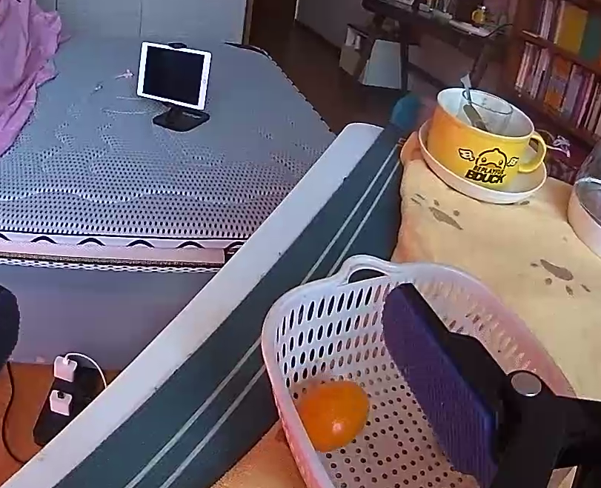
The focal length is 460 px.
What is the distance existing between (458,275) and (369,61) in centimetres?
292.7

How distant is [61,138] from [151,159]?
280 millimetres

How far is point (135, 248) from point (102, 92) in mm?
847

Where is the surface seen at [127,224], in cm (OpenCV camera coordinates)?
(-35.0, -3.4, 88.6)

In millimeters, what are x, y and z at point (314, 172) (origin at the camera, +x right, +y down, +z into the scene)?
(17, -81, 523)

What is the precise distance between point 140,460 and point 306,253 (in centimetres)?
22.8

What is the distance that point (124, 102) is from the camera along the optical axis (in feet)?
4.47

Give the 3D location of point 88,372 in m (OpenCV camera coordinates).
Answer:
(-0.456, 0.308, 0.925)

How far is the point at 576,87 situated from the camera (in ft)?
5.07

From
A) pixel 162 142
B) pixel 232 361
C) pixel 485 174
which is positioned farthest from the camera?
pixel 162 142

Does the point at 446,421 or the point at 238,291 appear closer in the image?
the point at 446,421

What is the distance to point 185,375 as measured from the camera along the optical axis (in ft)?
0.92

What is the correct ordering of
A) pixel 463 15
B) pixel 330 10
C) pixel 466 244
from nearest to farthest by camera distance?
pixel 466 244, pixel 463 15, pixel 330 10

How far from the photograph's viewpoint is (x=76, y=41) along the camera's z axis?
1892 millimetres

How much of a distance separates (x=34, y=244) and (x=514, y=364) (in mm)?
853

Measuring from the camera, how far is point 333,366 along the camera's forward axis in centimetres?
28.0

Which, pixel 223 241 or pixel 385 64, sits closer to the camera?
pixel 223 241

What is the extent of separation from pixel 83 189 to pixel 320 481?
3.110 feet

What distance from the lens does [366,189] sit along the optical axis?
50.7cm

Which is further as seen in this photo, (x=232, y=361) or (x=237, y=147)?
(x=237, y=147)

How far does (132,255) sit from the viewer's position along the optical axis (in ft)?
2.85

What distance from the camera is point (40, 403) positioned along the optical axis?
865 mm

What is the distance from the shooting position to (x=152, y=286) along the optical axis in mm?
914
